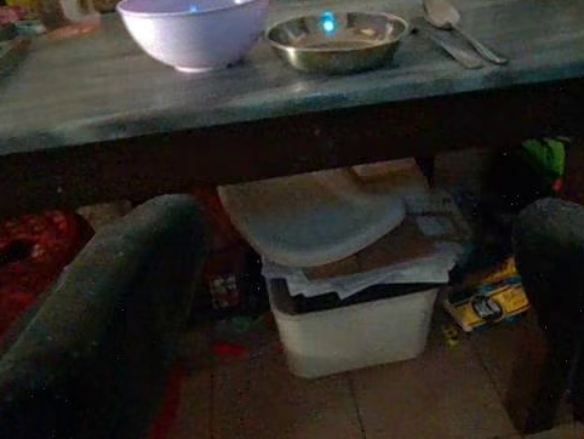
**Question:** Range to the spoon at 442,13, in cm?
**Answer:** About 55.1 centimeters from the camera.

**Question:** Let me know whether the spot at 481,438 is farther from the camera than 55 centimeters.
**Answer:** yes

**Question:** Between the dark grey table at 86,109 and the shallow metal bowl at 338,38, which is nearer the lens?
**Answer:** The dark grey table sits closer.

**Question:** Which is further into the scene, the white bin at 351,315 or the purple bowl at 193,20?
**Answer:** My answer is the white bin.

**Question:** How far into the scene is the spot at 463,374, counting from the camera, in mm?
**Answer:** About 964 millimeters from the camera.

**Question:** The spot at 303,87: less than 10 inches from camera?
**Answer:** no

